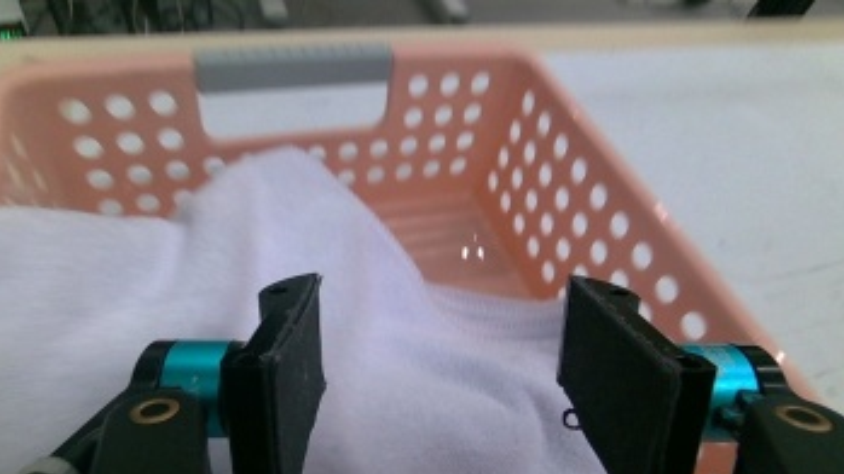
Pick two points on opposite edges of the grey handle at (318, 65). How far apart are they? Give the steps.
Real size ≈ 7.7 cm
Opposite edges: (197, 73), (390, 61)
Size in pixels = √((390 - 197)² + (73 - 61)²) = 193 px
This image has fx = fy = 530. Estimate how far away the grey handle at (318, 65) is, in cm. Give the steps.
Depth = focal length · real size / size in pixels = 530 · 7.7 / 193 = 21.1 cm
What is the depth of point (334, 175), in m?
0.25
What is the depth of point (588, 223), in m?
0.21
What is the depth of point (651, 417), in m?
0.07
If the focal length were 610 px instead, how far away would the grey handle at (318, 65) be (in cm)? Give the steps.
Depth = focal length · real size / size in pixels = 610 · 7.7 / 193 = 24.3 cm
